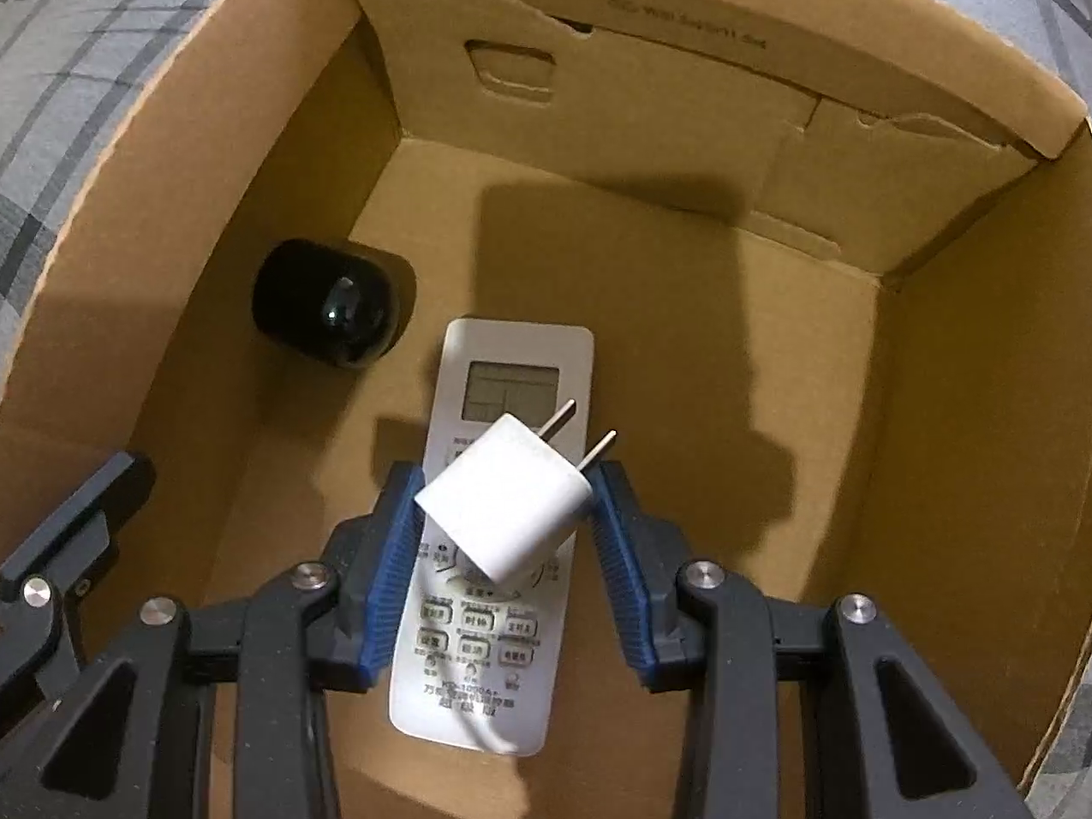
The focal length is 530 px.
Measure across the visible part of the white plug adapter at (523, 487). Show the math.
True size ≈ 2.9 cm
Opposite edges: (479, 437), (567, 538)
Apparent size = √((567 − 479)² + (538 − 437)²) = 134 px
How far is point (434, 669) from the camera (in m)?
0.13
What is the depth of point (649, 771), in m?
0.13
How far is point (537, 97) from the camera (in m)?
0.16
